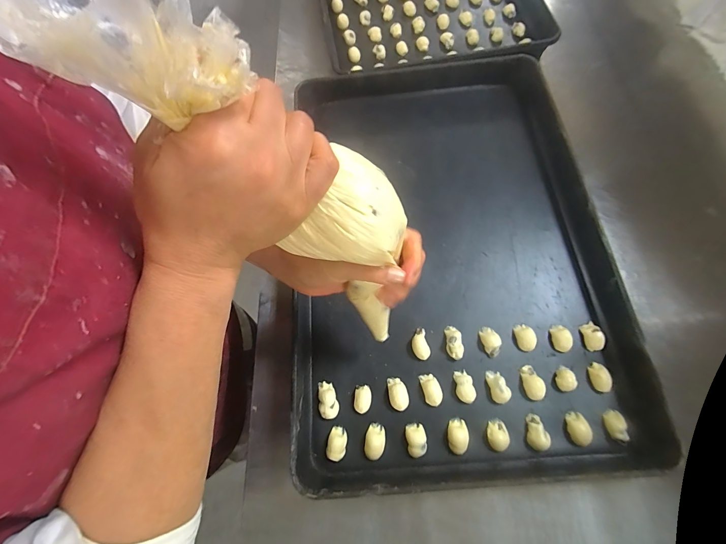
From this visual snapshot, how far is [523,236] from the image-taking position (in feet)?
1.488

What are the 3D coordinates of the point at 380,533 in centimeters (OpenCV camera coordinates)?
(1.8, 27.5, 34.9)

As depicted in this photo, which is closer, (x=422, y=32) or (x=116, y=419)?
(x=116, y=419)

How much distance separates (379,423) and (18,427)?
0.315 metres

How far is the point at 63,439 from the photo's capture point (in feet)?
0.528

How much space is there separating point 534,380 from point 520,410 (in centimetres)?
3.8

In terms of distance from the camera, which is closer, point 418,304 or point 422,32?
point 418,304

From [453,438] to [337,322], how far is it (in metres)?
0.193

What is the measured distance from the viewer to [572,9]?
0.598m

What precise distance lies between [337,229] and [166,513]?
19.2cm

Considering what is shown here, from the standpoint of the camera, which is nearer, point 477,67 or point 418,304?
point 418,304

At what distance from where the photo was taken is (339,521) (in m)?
0.357

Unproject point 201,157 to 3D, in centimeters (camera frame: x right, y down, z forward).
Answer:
(-7.7, -5.5, 15.9)

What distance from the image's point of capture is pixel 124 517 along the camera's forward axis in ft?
0.573

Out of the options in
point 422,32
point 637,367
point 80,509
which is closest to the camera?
point 80,509

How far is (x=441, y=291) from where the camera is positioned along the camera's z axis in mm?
442

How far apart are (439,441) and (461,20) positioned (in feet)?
2.364

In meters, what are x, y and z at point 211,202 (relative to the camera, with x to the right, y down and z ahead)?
(-0.078, -0.036, 0.172)

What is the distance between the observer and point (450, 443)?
0.366m

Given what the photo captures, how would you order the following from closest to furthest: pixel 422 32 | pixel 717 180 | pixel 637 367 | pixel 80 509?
1. pixel 80 509
2. pixel 637 367
3. pixel 717 180
4. pixel 422 32

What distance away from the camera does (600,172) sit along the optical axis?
1.582 feet

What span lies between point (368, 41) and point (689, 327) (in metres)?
0.674

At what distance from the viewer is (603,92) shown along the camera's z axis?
533mm
